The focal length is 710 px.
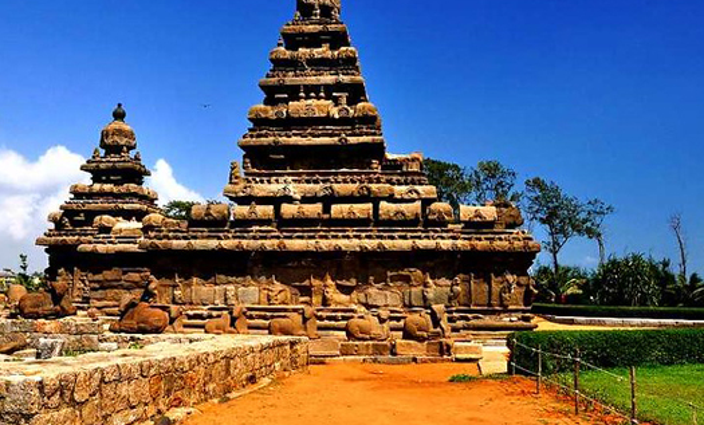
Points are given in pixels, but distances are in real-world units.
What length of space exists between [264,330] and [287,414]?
19.0 ft

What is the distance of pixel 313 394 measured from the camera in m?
10.3

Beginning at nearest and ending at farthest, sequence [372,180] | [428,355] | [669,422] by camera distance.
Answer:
[669,422] < [428,355] < [372,180]

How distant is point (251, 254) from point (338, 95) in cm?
659

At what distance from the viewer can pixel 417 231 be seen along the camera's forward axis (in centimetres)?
1494

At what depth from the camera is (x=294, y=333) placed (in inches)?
551

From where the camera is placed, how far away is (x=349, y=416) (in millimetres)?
8797

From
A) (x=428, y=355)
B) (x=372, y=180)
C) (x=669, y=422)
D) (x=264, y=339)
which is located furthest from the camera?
(x=372, y=180)

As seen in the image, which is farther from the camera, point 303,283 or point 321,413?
point 303,283

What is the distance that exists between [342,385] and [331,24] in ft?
41.9

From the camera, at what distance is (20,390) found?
5.54 m

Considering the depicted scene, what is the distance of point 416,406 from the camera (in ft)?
30.9

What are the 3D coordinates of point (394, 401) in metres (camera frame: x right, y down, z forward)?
(0.60, 2.63, 9.85)

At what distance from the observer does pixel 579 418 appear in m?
8.67

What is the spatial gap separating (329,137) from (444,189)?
30463 millimetres

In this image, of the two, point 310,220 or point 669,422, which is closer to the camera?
point 669,422

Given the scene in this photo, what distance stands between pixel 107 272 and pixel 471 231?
1310 centimetres

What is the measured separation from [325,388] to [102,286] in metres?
14.1

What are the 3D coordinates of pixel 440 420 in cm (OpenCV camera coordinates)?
(107, 252, 857)

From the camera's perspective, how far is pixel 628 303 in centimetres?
3766

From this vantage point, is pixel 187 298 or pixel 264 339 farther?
pixel 187 298

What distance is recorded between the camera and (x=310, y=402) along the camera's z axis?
968 cm

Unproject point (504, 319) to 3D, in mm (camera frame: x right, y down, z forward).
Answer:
(3210, 2255, 14923)
